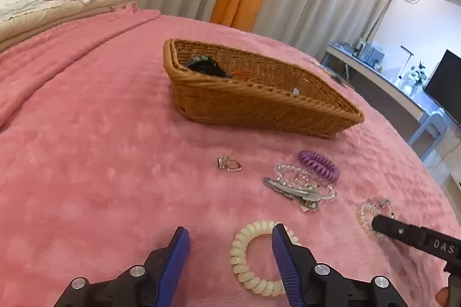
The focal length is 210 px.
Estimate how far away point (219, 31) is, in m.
0.838
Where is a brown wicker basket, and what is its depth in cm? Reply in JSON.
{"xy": [257, 97], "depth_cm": 19.1}
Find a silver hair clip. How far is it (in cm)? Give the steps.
Location: (225, 163)
Edge pixels: (217, 163), (239, 163)
Span in the image = 239 - 217 = 22 px
Physical span: about 2.1 cm
Depth = focal length * physical span / span in the image = 210 * 2.1 / 22 = 20.0 cm
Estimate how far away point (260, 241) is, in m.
0.144
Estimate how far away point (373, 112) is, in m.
0.670
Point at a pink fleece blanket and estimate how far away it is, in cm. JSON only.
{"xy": [84, 169], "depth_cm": 13.5}
